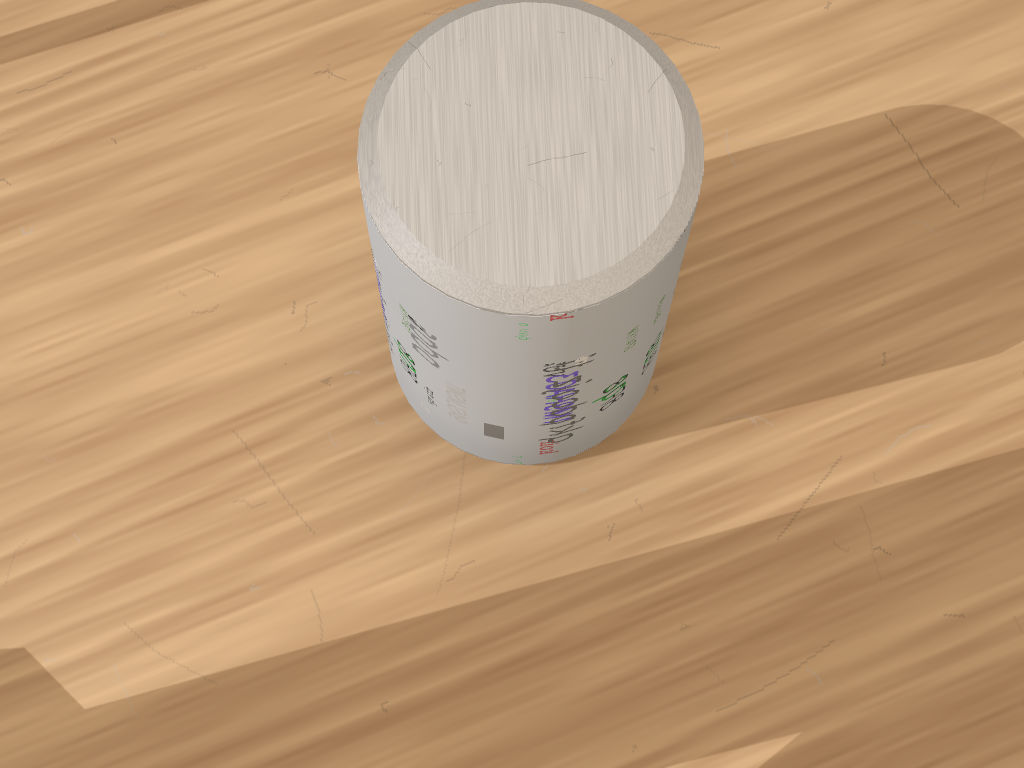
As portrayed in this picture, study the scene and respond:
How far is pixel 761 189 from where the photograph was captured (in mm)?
494

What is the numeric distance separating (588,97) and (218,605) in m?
0.166

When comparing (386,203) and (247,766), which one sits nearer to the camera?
(386,203)

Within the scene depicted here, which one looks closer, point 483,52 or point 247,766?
point 483,52

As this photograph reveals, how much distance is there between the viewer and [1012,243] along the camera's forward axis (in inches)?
19.31

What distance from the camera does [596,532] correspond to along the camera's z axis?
0.469 meters

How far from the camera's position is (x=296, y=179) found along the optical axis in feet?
1.621

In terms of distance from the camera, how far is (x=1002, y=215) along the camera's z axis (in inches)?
19.39

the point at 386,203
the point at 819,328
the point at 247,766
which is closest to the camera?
the point at 386,203

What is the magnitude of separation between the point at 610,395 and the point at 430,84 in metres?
0.095

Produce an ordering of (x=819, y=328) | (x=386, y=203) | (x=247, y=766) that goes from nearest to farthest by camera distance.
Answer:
(x=386, y=203)
(x=247, y=766)
(x=819, y=328)

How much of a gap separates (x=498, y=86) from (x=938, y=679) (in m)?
0.186

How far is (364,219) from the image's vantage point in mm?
491

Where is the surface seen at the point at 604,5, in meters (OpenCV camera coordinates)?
(0.024, -0.099, 0.509)

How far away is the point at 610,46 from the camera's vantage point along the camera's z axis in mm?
371

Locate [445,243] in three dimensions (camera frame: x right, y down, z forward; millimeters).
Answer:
(-12, -26, 359)

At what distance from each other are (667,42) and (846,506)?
0.130m

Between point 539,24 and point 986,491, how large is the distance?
0.176 m

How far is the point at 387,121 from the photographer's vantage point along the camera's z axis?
0.366 meters

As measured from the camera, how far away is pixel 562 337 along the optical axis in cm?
37.5

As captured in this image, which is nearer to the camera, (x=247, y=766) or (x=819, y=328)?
(x=247, y=766)

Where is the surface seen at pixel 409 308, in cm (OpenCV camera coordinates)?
(-2.0, -1.5, 38.8)

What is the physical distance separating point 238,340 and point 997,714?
204mm
